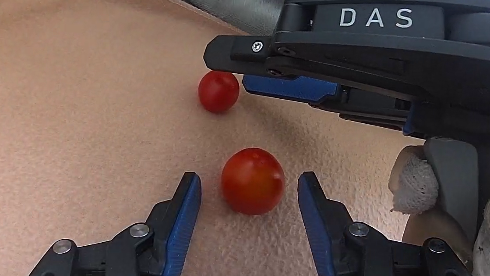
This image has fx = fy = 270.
Question: Where, right or left, would the peach cloth at pixel (55, 115) be in a left-right mirrored copy of the picture?
Answer: right

Question: To put the peach cloth at pixel (55, 115) dead centre, is aiming the camera a bit more to the right the correct fix?
Answer: no

